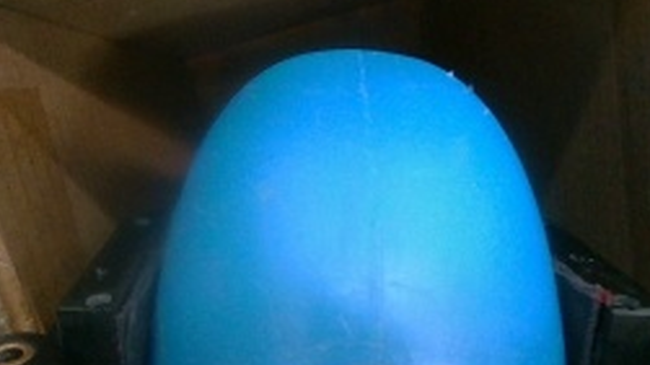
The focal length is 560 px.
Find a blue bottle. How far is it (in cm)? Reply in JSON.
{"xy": [358, 257], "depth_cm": 7.0}
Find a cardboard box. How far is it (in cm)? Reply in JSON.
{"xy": [78, 19], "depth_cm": 10.4}
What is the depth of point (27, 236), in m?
0.081
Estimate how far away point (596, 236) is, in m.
0.091
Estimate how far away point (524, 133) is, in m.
0.134
